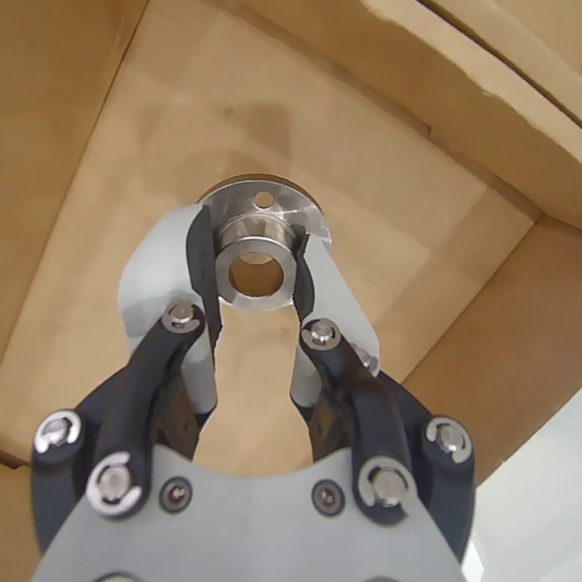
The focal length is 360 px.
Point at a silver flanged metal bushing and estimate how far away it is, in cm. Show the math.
Position in the image: (259, 216)
Edge pixels: (256, 175), (283, 306)
Size in pixels = sqrt((283 - 256)**2 + (306 - 175)**2) = 134 px
Real size ~ 4.9 cm
Distance from the camera = focal length * real size / size in pixels = 360 * 4.9 / 134 = 13.2 cm
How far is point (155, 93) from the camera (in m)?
0.156
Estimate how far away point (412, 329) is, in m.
0.188
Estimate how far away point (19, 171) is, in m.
0.138
